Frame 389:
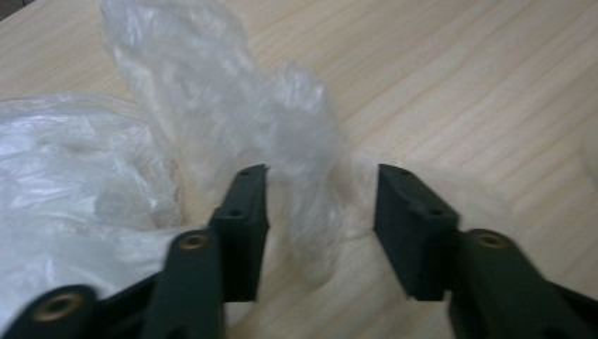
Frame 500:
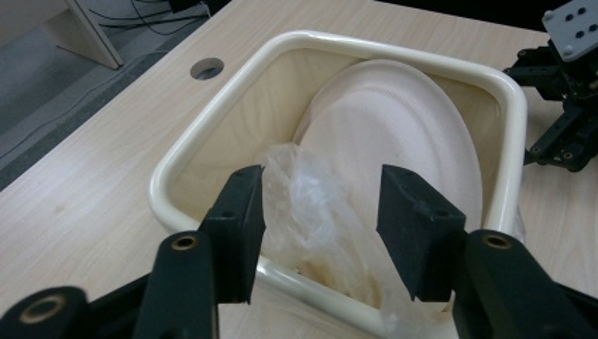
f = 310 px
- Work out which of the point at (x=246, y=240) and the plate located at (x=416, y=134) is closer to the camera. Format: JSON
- {"answer": "point at (x=246, y=240)"}
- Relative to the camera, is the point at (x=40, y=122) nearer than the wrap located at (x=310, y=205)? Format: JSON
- {"answer": false}
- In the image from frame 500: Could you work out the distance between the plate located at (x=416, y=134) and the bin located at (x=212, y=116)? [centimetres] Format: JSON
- {"answer_cm": 11.3}
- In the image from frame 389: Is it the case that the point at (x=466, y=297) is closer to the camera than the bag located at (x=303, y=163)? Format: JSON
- {"answer": true}
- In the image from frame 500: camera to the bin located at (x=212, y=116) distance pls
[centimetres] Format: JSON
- {"answer_cm": 17.5}
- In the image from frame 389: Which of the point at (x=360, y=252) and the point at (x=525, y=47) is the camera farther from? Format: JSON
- {"answer": "point at (x=525, y=47)"}
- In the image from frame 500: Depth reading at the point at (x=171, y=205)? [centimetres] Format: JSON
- {"answer_cm": 14.0}
